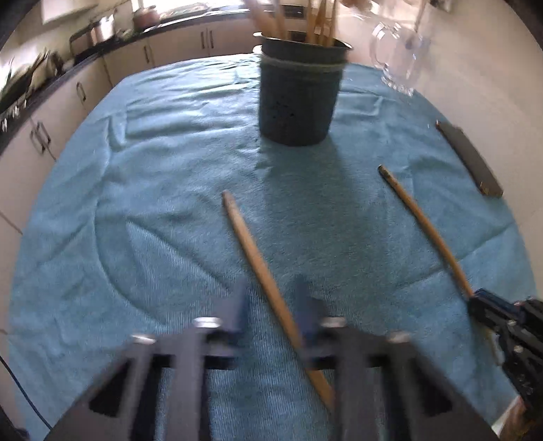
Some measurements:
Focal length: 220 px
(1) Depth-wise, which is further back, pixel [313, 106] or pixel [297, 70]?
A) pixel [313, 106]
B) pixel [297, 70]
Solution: A) pixel [313, 106]
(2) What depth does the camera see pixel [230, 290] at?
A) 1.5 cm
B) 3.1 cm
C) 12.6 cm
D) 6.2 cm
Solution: C) 12.6 cm
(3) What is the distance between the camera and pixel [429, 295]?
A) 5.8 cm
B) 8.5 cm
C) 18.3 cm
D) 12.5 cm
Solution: D) 12.5 cm
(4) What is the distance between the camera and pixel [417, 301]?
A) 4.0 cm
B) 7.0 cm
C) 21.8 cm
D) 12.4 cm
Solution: D) 12.4 cm
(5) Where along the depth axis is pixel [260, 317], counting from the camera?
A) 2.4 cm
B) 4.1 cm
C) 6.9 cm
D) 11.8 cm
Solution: D) 11.8 cm
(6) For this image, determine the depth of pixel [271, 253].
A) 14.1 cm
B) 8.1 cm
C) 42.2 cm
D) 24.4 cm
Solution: A) 14.1 cm
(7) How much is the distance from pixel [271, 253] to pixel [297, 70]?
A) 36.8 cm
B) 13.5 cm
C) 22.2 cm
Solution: B) 13.5 cm
